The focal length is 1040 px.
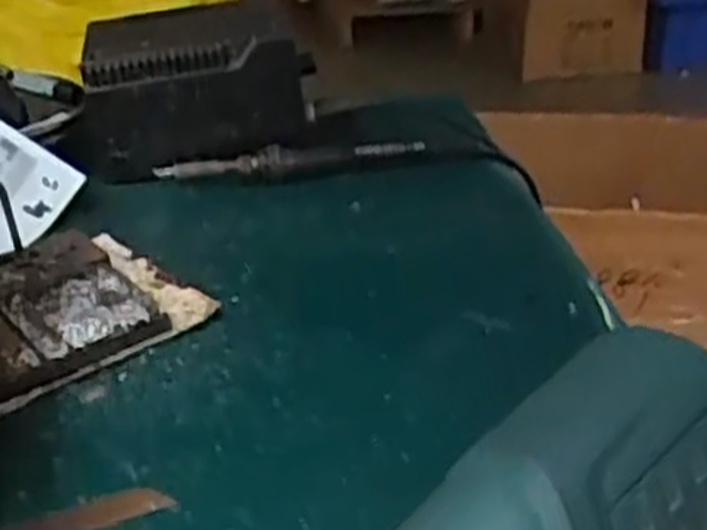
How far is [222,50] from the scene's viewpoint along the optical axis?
691 millimetres

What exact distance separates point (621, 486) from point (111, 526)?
0.301 m

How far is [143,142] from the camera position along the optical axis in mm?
701

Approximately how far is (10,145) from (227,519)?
356mm

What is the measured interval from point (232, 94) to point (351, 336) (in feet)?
0.795

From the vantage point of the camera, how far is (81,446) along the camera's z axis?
18.06 inches

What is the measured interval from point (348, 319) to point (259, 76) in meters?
0.221

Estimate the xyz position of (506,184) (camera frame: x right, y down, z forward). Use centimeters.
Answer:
(10.1, -5.3, 69.3)

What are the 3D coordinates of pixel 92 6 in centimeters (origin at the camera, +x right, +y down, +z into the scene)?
(-33.5, -33.2, 134.0)

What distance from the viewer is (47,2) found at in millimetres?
1295

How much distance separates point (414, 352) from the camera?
530 millimetres

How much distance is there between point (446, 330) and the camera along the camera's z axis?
1.787ft

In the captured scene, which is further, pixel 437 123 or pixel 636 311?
pixel 636 311

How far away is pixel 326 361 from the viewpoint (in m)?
0.514

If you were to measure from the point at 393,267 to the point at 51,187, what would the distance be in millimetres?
228

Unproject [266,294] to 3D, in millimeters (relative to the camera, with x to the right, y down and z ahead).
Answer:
(-48, 16, 577)

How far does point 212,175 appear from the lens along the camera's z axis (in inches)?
27.88

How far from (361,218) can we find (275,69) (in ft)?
0.396

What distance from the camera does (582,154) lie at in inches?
60.46

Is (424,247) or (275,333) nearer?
(275,333)

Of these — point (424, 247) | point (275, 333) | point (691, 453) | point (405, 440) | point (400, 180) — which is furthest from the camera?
point (400, 180)

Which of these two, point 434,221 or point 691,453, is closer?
point 691,453

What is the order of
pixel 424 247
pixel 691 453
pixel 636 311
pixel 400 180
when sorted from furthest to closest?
1. pixel 636 311
2. pixel 400 180
3. pixel 424 247
4. pixel 691 453
